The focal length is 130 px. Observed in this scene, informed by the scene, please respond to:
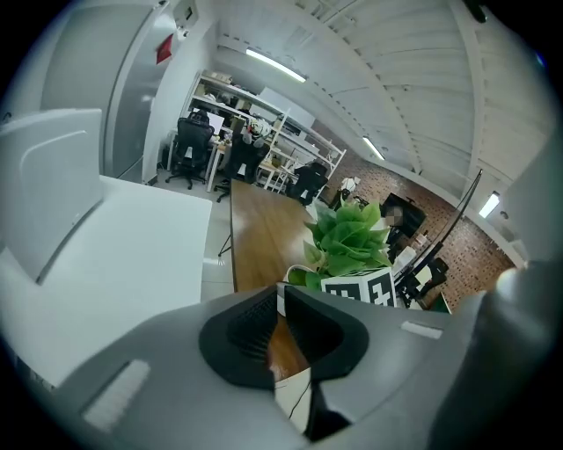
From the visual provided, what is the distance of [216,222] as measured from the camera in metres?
1.51

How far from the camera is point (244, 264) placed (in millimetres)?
359

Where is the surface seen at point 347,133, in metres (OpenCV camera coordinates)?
(2.001, -2.746, 3.330)

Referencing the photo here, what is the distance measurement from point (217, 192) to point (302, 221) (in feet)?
5.89

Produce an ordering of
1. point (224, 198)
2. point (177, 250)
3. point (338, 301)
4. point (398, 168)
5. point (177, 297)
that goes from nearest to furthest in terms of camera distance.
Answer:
point (338, 301) → point (177, 297) → point (177, 250) → point (224, 198) → point (398, 168)

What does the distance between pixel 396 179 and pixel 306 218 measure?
4284 mm

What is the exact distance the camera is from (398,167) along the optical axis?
126.83 inches

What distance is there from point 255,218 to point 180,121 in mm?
1719

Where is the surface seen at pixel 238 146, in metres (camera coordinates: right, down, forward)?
(-0.528, -0.950, 1.458)

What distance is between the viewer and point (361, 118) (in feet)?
8.11

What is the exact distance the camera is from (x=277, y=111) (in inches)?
89.95

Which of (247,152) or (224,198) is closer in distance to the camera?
(247,152)

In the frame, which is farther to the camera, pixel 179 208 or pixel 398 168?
pixel 398 168

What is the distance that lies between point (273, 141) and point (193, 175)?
1.72m

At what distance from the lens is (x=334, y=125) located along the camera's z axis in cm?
314.7

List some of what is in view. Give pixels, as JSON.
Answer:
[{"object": "plant", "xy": [347, 241]}]

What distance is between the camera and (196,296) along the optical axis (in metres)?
0.20

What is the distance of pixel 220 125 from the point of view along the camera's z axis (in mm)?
1875
